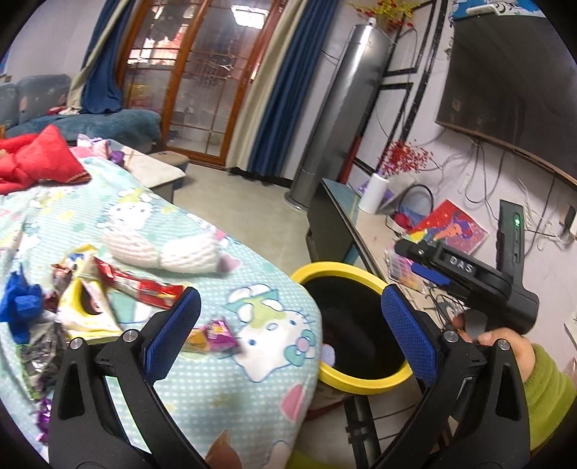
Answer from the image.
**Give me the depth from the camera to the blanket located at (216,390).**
13.3 centimeters

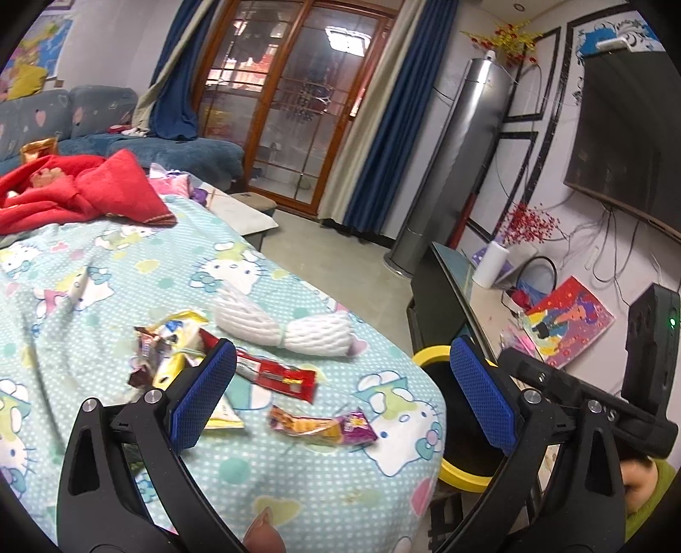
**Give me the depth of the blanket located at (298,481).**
13.7 centimeters

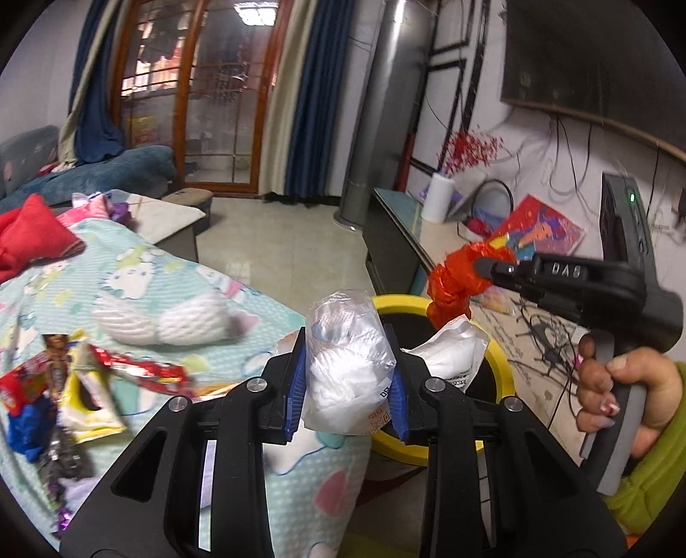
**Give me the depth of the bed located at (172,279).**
27.0 centimeters

